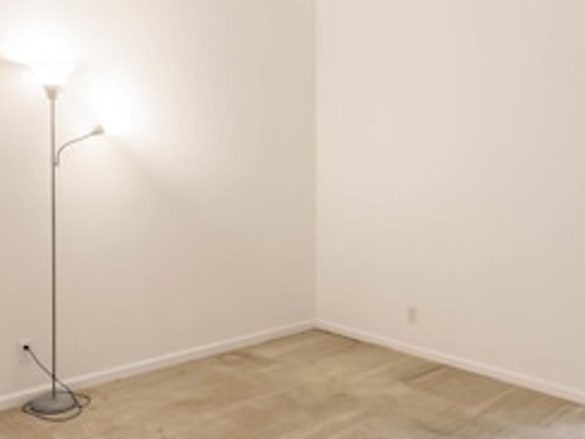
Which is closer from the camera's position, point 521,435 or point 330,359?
point 521,435

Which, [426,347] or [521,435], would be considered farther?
[426,347]

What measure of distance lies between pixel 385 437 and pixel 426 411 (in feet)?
1.41

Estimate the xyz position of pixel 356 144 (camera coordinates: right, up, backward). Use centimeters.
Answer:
(49, 57, -526)

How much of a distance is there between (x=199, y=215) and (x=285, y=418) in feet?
5.06

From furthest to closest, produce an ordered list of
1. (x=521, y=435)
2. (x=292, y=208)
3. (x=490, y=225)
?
(x=292, y=208) → (x=490, y=225) → (x=521, y=435)

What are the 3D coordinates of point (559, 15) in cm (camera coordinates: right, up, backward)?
(157, 120, -398)

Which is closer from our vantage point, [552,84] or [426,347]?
[552,84]

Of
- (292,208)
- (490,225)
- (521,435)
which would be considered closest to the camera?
(521,435)

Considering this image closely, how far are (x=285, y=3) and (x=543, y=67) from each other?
2.05 metres

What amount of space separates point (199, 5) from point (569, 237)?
9.19ft

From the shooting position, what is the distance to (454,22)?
14.8ft

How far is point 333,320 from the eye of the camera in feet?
18.5

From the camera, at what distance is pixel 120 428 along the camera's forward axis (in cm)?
389

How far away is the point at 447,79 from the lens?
4589mm

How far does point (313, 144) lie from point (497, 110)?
1.66 meters

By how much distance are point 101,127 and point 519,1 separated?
264cm

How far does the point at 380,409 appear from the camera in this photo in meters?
4.12

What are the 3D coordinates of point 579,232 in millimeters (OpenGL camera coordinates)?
(1644, -66, -4031)

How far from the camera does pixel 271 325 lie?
5430 mm

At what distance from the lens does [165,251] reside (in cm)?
476

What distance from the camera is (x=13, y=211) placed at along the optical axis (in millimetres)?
4063

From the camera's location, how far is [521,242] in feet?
14.2
